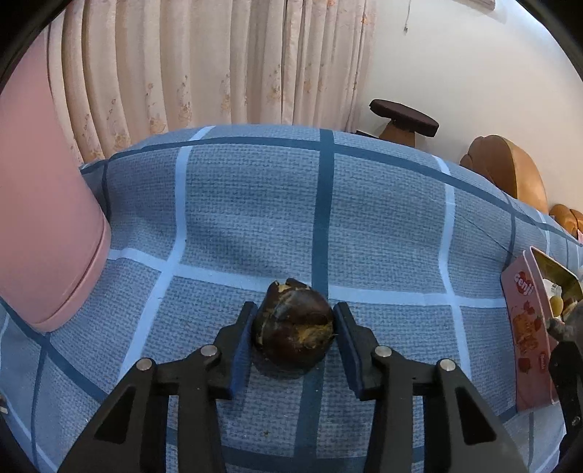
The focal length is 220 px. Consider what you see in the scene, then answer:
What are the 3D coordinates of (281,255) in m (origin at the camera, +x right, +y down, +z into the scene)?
(-0.008, 0.003, 0.146)

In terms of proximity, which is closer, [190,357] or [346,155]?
[190,357]

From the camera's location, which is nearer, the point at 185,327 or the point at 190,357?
the point at 190,357

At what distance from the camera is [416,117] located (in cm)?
134.8

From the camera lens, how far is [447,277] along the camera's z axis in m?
0.146

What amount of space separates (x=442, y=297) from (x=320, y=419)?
118 millimetres

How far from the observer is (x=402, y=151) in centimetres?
15.3

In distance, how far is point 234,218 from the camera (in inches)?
5.89

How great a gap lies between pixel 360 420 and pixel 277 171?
15.9cm

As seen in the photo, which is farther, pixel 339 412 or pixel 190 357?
pixel 339 412

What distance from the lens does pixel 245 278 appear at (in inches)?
5.56

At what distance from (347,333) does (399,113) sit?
1858mm

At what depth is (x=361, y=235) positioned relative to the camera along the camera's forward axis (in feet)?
0.491

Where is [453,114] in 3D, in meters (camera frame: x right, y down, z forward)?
(1.567, -1.336, 1.469)

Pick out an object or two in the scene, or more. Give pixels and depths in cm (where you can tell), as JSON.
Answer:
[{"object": "tall pink container", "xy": [40, 218]}, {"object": "small dark brown fruit", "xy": [293, 324], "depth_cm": 9.4}, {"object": "blue checked cloth", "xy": [255, 218], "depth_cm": 15.1}]

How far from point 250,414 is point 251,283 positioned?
0.080 meters

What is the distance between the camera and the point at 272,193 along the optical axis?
0.147 metres

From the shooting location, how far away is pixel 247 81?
846 mm
